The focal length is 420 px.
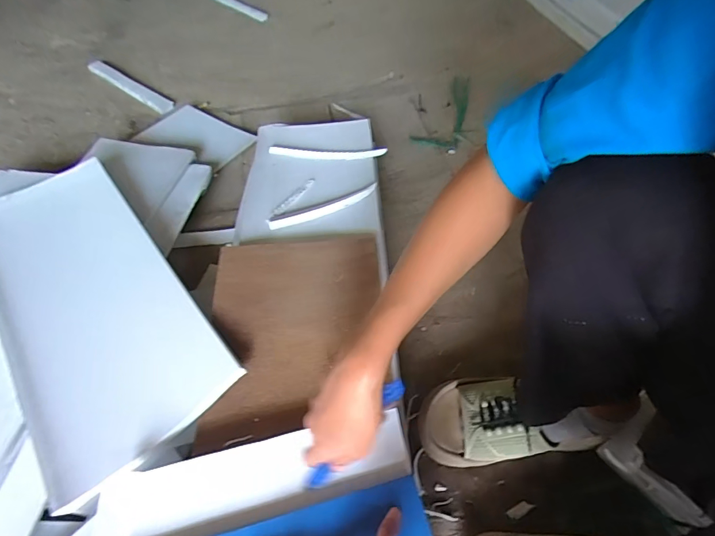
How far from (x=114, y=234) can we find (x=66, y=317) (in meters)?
0.131

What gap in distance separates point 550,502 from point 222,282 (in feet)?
1.617

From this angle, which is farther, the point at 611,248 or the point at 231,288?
the point at 231,288

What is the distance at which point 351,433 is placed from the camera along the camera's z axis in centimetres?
31.9

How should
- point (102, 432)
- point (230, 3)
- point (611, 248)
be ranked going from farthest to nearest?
point (230, 3), point (102, 432), point (611, 248)

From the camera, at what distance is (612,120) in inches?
9.01

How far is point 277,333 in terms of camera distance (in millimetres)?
534

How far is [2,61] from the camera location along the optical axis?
3.477 feet

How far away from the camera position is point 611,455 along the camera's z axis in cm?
49.0

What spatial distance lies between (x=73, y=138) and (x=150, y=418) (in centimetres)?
73.5

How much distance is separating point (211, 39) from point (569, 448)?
118.8 cm

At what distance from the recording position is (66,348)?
0.535m

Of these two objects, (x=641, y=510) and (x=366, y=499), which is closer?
(x=366, y=499)

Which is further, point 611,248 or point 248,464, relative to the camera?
point 248,464

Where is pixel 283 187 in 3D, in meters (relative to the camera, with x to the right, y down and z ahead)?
(-0.126, -0.138, 0.712)

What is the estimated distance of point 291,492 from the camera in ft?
1.379

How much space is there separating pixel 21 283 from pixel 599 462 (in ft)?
2.653

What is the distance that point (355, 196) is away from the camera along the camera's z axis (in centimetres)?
67.9

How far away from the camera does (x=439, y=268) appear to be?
32.9 cm

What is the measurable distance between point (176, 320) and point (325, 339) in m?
0.190

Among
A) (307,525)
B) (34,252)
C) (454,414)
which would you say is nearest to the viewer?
(307,525)

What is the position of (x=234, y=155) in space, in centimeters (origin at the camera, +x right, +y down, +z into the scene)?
(-26.0, -23.9, 88.7)

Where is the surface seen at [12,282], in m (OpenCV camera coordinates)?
(-0.490, 0.020, 0.593)
